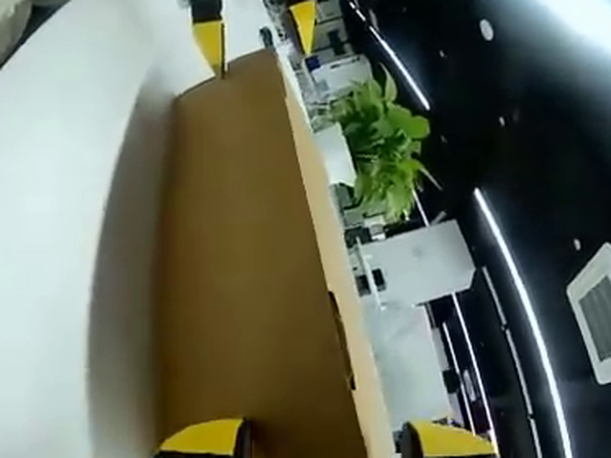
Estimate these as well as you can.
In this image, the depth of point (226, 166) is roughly 19 centimeters.
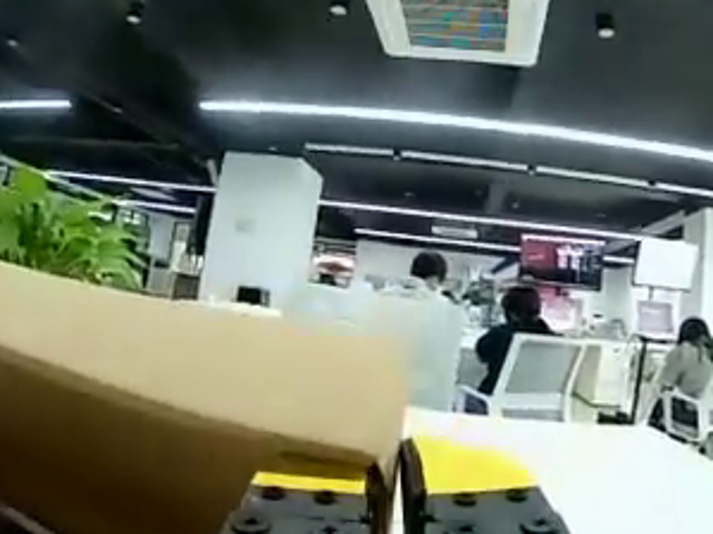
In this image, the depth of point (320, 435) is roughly 10 centimeters.
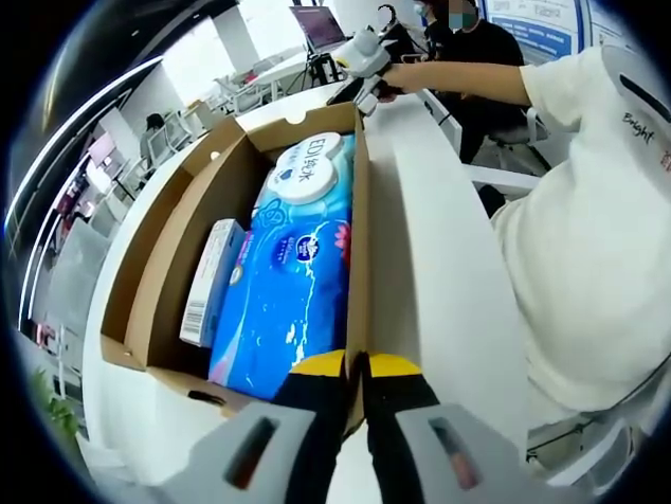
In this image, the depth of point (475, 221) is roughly 20 centimeters.
